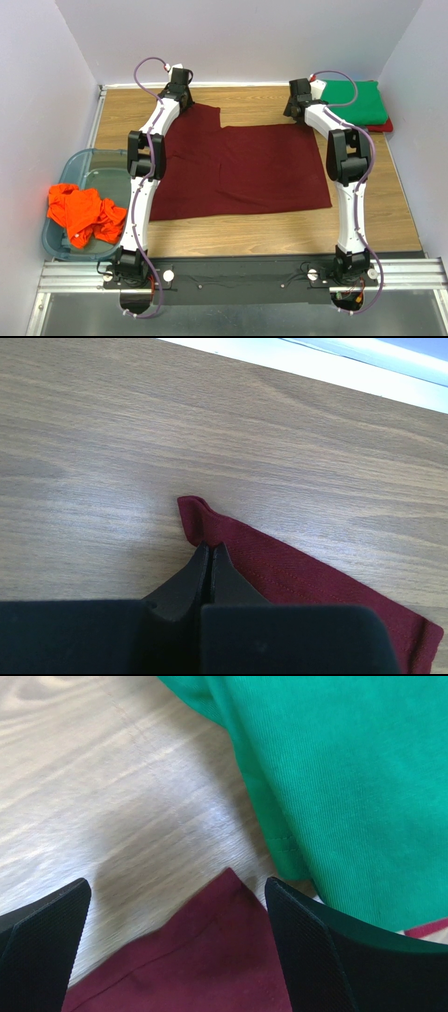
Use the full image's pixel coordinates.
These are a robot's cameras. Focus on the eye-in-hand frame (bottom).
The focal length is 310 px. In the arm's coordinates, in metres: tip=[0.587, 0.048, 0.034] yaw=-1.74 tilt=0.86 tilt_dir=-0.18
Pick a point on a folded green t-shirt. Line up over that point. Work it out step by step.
Folded green t-shirt: pixel (364, 781)
Spot straight below the gripper: (177, 884)
Error right in the picture ~ 0.066 m
Error up in the picture ~ 0.041 m
Picture right, in the arm's axes = (cos(yaw), sin(yaw)) = (cos(-1.74), sin(-1.74)) = (-0.168, -0.986)
Picture up, in the arm's axes = (-sin(yaw), cos(yaw)) = (0.986, -0.168)
Move = error right * picture right + error up * picture up = 0.066 * (-0.168, -0.986) + 0.041 * (0.986, -0.168) = (0.029, -0.072) m
Target = tip + move = (0.587, 0.048) + (0.029, -0.072) = (0.616, -0.024) m
Distance to move = sqrt(0.029**2 + (-0.072)**2) = 0.078 m
Lined up already (within 0.02 m)? 0.078 >= 0.02, so no
